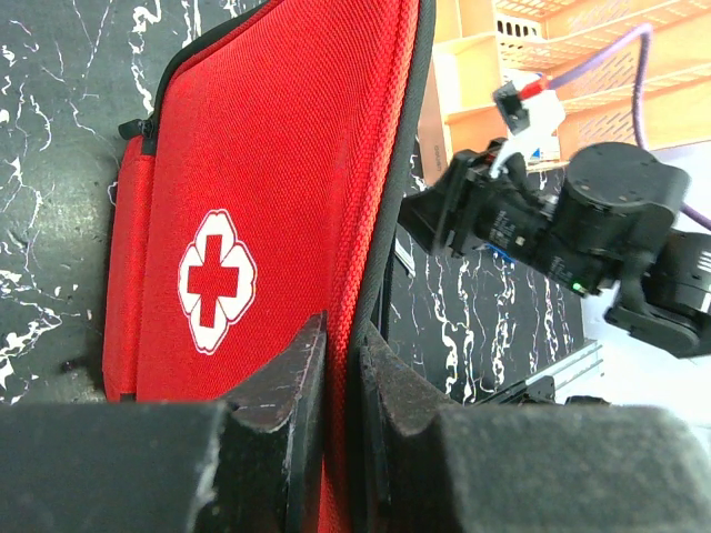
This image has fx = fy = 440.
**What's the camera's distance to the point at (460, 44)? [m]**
About 0.516 m.

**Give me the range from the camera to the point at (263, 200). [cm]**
17.2 cm or so.

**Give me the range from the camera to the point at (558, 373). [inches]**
30.2 in.

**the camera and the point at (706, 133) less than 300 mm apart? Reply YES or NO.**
NO

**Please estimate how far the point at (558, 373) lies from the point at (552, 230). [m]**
My estimate is 0.540 m.

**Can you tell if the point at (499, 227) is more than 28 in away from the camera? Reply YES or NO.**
NO

